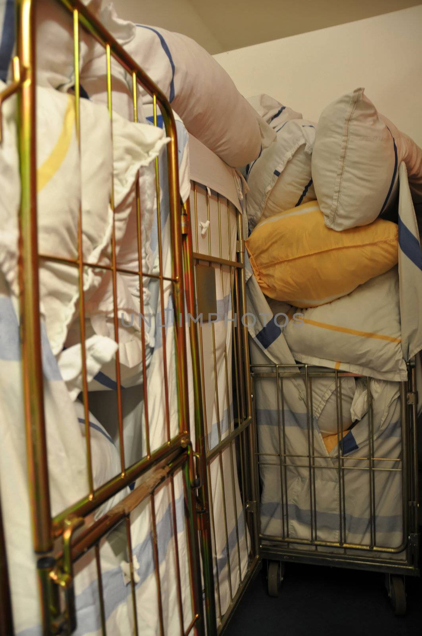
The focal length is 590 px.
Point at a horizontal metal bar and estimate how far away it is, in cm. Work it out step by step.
Pixel: (339, 561)
Opposite edges: (261, 551), (418, 570)
Size in pixels = √((418 - 261)² + (570 - 551)²) = 158 px
Actual size ≈ 68.7 cm
Depth = focal length × actual size / size in pixels = 590 × 68.7 / 158 = 256.5 cm
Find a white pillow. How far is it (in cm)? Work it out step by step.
Pixel: (199, 94)
Opposite edges: (138, 25), (255, 157)
Size in pixels = √((255 - 138)² + (157 - 25)²) = 176 px
Actual size ≈ 58.4 cm
Depth = focal length × actual size / size in pixels = 590 × 58.4 / 176 = 195.8 cm
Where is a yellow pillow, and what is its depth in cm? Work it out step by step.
Pixel: (317, 256)
Opposite edges: (251, 259), (397, 252)
Size in pixels = √((397 - 251)² + (259 - 252)²) = 146 px
Actual size ≈ 61.0 cm
Depth = focal length × actual size / size in pixels = 590 × 61.0 / 146 = 246.5 cm
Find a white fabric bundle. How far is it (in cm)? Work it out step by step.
Pixel: (354, 331)
Opposite edges: (289, 346), (399, 321)
Size in pixels = √((399 - 289)² + (346 - 321)²) = 113 px
Actual size ≈ 48.2 cm
Depth = focal length × actual size / size in pixels = 590 × 48.2 / 113 = 251.7 cm
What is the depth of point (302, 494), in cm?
262.3
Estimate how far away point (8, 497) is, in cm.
128.6
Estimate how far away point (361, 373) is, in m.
2.49
